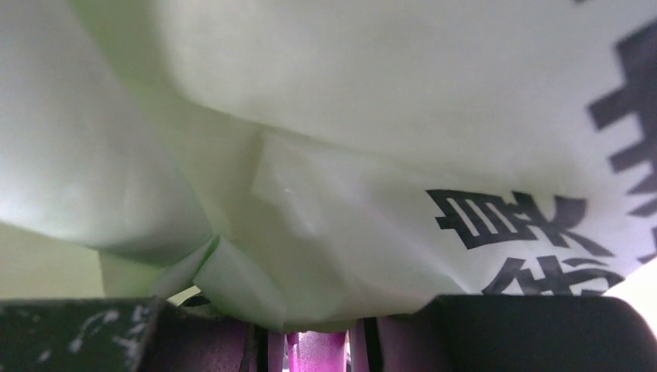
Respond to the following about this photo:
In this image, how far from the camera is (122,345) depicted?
3.1 centimetres

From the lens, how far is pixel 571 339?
0.105 feet

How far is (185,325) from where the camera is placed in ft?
0.129

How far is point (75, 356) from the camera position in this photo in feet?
0.099

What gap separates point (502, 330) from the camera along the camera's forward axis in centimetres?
3.3

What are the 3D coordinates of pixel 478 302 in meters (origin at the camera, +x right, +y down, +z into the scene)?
(0.016, 0.012, 0.035)

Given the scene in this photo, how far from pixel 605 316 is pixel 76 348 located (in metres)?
0.052

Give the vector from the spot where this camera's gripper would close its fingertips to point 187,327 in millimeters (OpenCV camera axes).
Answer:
(-13, -4, -109)

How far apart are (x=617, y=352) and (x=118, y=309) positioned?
0.159 ft

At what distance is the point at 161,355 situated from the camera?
3.4 cm

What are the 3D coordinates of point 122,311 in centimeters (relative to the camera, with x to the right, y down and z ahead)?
(-2.1, 1.2, 3.3)

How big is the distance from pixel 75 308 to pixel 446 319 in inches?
1.54

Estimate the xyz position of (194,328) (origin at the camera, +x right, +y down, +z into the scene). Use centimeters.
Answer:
(-1.7, 1.8, 4.2)

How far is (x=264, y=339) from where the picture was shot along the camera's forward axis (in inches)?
2.97

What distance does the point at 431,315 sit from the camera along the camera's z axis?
0.136 ft

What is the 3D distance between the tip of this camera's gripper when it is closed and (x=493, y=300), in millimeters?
117

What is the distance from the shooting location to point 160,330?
3.4cm

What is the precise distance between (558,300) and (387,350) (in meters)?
0.028
